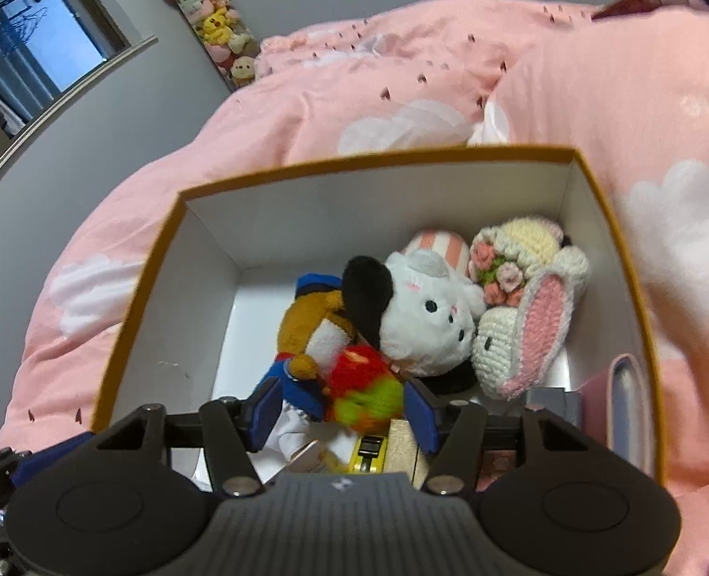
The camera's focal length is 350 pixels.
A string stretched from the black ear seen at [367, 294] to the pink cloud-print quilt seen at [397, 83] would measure 26.6 centimeters.
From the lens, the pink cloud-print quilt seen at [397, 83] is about 32.9 centimeters away.
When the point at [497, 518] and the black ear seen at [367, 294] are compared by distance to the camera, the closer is the point at [497, 518].
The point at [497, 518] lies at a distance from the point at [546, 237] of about 18.8 centimeters.
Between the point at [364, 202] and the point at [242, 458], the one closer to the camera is the point at [242, 458].
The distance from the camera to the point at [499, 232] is 19.9 centimeters.
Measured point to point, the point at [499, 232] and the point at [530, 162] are 5.1 centimeters apart.
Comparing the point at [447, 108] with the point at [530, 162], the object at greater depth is the point at [447, 108].
